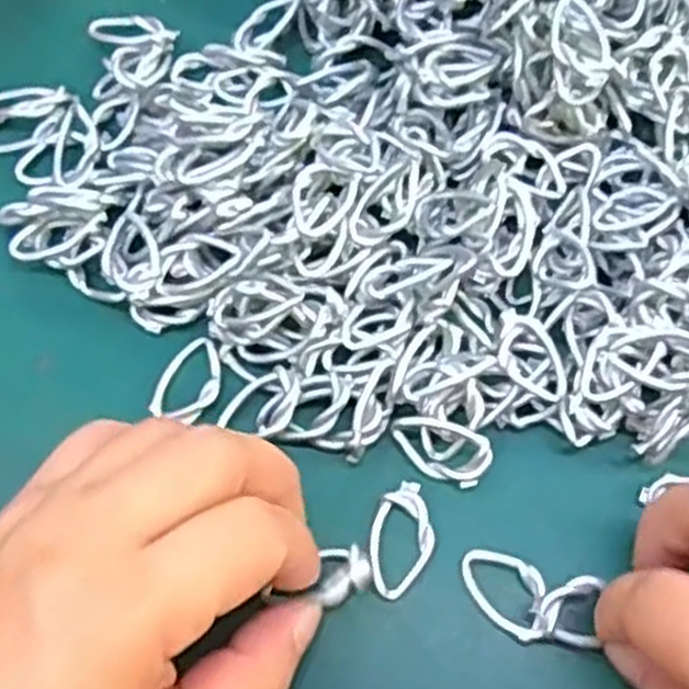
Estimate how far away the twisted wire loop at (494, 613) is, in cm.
25.6
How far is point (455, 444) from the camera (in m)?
0.264
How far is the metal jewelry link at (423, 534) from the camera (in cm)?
26.2
